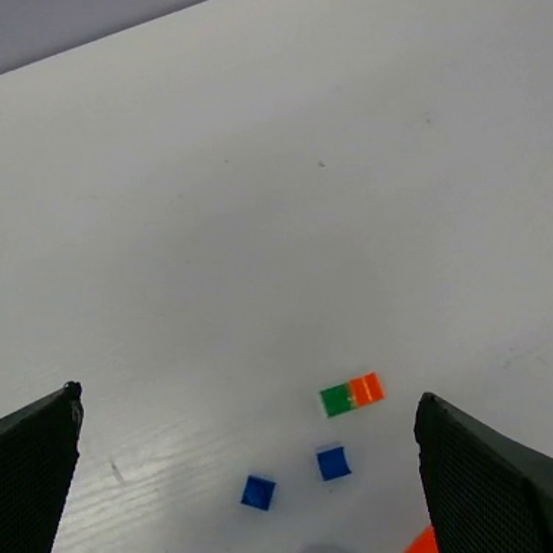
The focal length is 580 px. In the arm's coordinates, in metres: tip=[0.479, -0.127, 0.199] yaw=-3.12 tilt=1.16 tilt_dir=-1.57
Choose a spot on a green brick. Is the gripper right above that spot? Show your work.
Green brick: pixel (337, 399)
Spot straight below the gripper: (243, 454)
Error right in the image ≈ 0.052 m
Error up in the image ≈ 0.031 m
Image right, in the arm's axes = (cos(yaw), sin(yaw)) = (cos(-3.12), sin(-3.12)) = (-1.000, -0.022)
Image up, in the arm's axes = (-sin(yaw), cos(yaw)) = (0.022, -1.000)
Move = error right × image right + error up × image up = 0.052 × (-1.000, -0.022) + 0.031 × (0.022, -1.000) = (-0.051, -0.032) m
Goal = tip + move = (0.479, -0.127) + (-0.051, -0.032) = (0.428, -0.159) m
Length of the move = √((-0.051)² + (-0.032)²) = 0.060 m
Lined up (within 0.02 m)? 0.060 ≥ 0.02, so no
